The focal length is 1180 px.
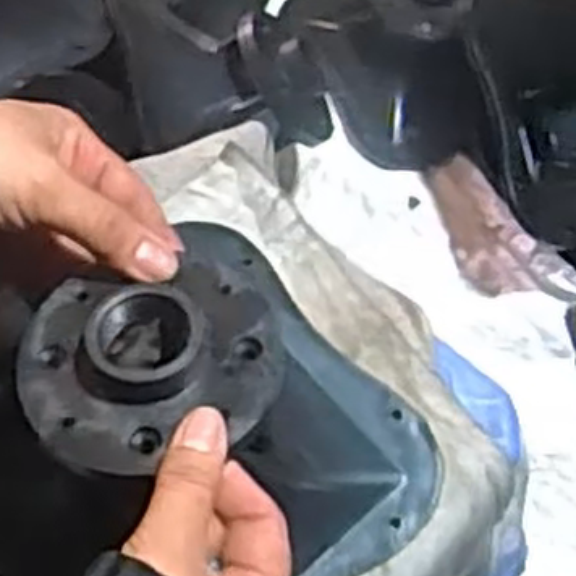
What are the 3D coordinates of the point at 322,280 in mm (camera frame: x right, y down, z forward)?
(16, -4, 556)

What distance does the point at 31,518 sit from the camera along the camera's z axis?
501 mm

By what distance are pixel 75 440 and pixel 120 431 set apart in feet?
0.05

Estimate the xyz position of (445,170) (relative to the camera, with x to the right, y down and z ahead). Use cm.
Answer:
(11.5, -8.6, 85.9)

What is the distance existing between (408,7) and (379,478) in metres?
0.44

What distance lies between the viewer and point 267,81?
2.481 ft

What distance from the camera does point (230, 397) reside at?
42.6cm

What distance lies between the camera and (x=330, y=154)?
865mm

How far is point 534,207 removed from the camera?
0.84m

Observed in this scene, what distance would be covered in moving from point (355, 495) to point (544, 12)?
1.467 ft

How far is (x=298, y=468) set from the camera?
0.51 metres

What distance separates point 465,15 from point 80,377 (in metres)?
0.49

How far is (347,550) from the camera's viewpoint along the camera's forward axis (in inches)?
19.56

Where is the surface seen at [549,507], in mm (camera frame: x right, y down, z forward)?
(167, 139, 759)

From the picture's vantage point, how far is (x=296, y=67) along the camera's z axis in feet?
2.49

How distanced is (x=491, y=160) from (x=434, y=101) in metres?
0.07

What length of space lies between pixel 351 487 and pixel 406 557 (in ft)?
0.12

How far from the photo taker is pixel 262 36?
2.530ft
